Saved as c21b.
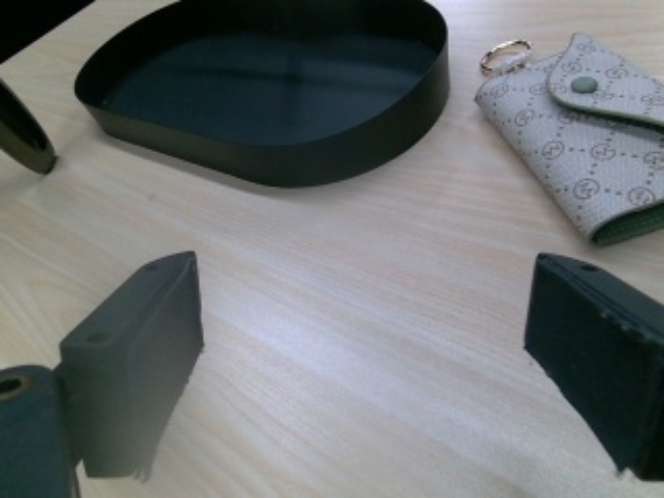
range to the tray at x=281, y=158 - 23cm.
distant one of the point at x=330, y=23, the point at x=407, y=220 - The point at x=330, y=23.
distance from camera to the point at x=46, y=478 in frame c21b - 5cm.
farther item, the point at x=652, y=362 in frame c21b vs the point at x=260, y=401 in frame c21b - The point at x=260, y=401 in frame c21b.
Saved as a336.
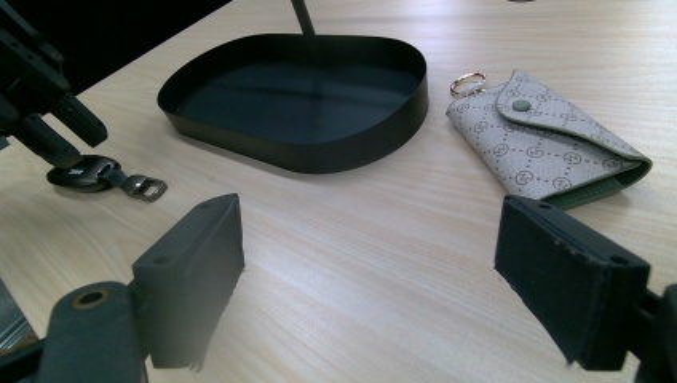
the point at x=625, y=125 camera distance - 22cm.
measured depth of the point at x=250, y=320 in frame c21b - 20cm.
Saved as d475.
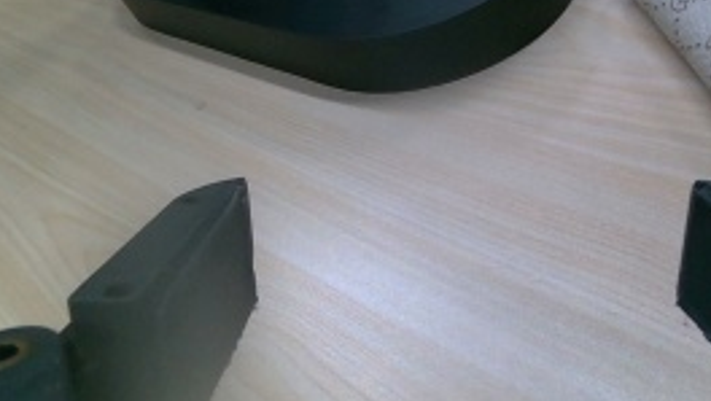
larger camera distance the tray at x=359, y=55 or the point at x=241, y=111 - The point at x=241, y=111.
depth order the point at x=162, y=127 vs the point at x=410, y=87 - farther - The point at x=162, y=127.
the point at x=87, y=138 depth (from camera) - 30cm.
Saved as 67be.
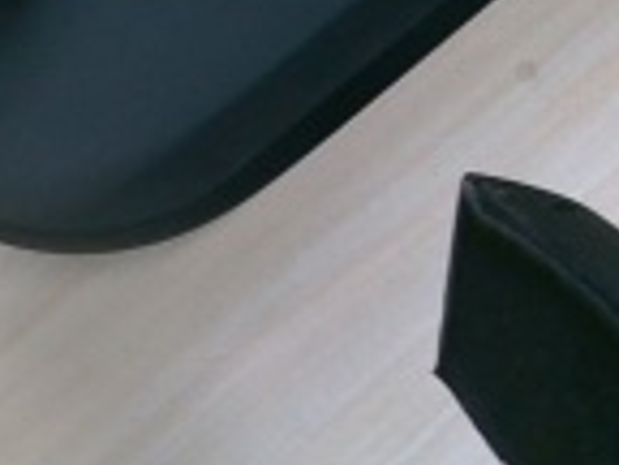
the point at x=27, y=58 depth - 25cm.
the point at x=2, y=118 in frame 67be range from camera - 25cm.
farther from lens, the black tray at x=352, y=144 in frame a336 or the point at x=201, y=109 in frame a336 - The point at x=201, y=109 in frame a336.
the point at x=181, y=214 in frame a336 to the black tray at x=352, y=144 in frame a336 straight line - 14cm.
